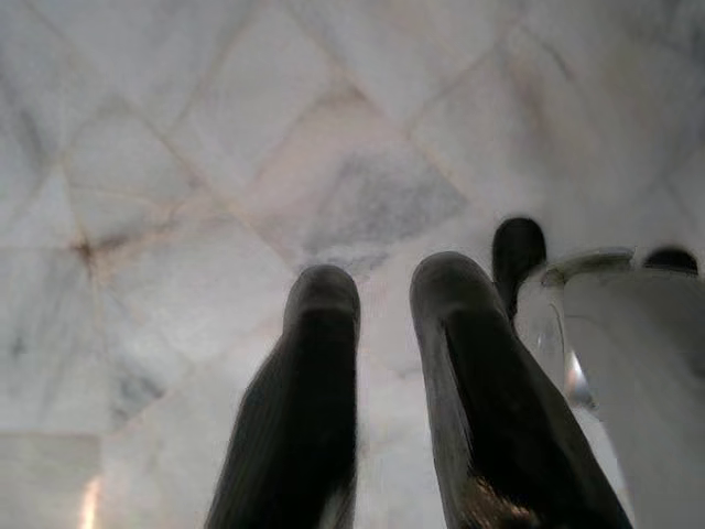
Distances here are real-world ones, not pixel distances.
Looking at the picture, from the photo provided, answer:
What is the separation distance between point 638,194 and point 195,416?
71.4cm

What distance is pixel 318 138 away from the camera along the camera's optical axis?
617mm

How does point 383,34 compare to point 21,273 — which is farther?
point 21,273

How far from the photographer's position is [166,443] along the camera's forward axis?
2.340 feet

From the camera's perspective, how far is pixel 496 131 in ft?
1.925

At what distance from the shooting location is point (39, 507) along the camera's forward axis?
2.567 ft

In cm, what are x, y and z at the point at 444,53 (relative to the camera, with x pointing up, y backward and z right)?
(27.9, -58.3, 11.6)

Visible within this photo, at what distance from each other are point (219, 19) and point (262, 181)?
23.1 centimetres

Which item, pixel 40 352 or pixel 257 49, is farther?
pixel 40 352

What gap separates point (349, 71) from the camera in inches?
23.63

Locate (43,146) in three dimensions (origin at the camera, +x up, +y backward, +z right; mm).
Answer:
(183, -676, -481)

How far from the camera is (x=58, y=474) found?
761 mm

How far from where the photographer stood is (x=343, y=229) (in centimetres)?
62.9

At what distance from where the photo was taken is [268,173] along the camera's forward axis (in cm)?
63.3

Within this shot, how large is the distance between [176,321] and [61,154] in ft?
1.017

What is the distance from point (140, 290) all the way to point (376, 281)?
36.6 cm

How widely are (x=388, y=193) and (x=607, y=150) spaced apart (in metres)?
0.289

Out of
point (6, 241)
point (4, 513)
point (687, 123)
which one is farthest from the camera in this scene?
point (4, 513)

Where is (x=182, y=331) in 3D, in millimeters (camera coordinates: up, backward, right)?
(-102, -683, -268)

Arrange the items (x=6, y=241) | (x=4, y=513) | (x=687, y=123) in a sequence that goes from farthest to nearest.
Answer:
(x=4, y=513) → (x=6, y=241) → (x=687, y=123)

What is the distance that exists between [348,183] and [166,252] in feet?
0.971

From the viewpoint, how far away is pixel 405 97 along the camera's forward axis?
1.954 ft
